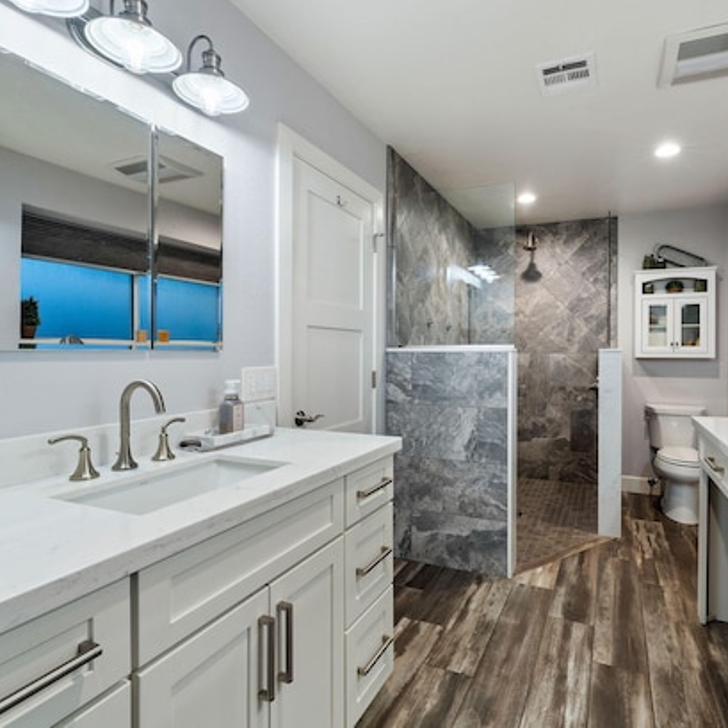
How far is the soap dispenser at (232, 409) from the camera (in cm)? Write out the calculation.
Edge pixels: (229, 379), (231, 432)
Real size ≈ 16.7 cm
Size in pixels = sqrt((231 - 229)^2 + (432 - 379)^2) = 53 px
Focal length ≈ 510 px
Depth = focal length * real size / size in pixels = 510 * 16.7 / 53 = 160.7 cm
